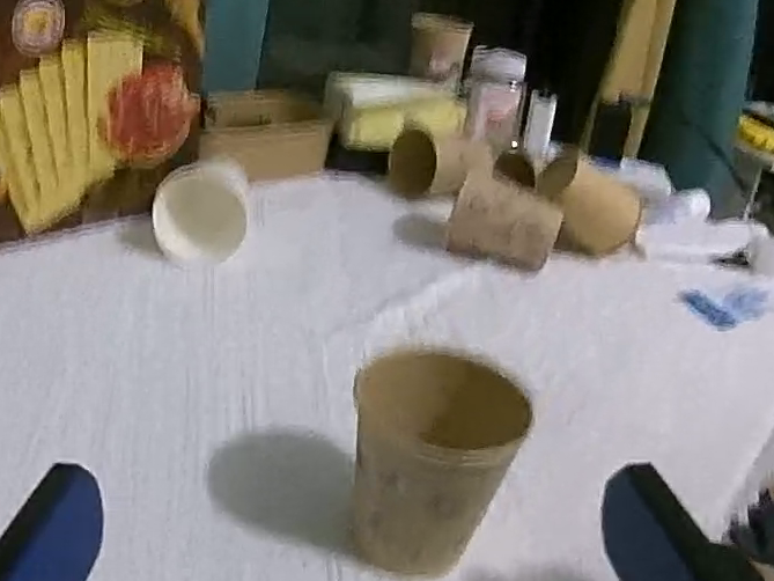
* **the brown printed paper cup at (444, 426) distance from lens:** 313 mm
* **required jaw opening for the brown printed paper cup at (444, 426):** 59 mm
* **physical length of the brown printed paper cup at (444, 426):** 99 mm
